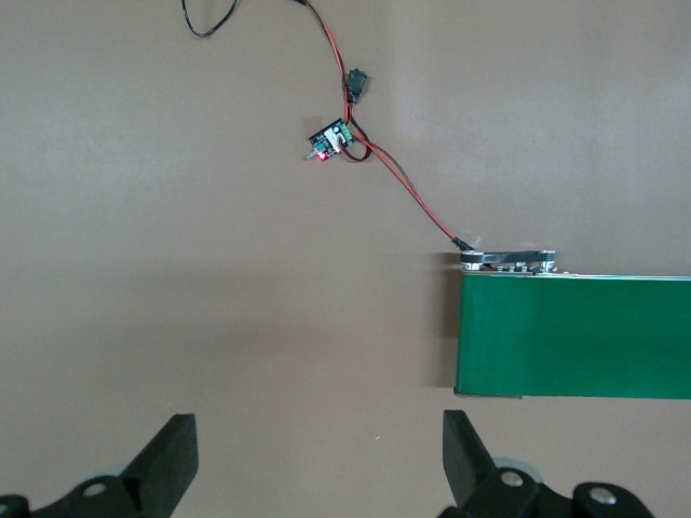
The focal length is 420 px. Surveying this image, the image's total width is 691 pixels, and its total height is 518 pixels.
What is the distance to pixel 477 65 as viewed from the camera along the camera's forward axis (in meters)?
0.522

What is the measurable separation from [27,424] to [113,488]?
0.687 m

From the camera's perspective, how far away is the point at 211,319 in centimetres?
58.3

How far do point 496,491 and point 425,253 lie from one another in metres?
0.468

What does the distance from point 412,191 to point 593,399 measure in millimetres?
384

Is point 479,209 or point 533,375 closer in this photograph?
point 533,375

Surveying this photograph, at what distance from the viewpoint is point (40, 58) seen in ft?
1.772

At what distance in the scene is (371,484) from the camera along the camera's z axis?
0.609m

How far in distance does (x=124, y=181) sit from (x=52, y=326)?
0.777ft

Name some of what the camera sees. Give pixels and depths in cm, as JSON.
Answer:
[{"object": "long dark-green conveyor belt", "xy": [572, 335], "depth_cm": 49.5}, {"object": "small circuit board", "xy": [330, 141], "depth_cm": 53.5}]

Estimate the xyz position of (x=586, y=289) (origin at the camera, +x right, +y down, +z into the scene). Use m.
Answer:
(0.279, 0.031, 0.487)

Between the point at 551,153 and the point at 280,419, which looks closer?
the point at 551,153

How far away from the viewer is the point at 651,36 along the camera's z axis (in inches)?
20.02

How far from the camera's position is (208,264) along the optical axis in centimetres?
57.2

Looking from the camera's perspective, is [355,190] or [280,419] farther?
[280,419]

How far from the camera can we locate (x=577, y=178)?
0.536 m

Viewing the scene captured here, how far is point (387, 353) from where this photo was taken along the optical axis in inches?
22.84

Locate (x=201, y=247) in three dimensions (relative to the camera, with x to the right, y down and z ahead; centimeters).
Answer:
(-20.1, -2.2, 56.9)
